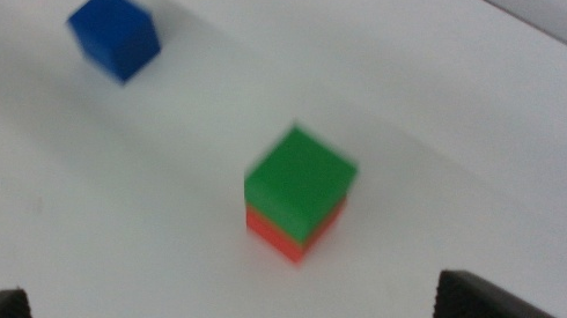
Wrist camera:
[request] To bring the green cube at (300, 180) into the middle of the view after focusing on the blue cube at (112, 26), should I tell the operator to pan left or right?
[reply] right
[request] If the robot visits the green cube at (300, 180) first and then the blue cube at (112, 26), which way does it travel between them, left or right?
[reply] left
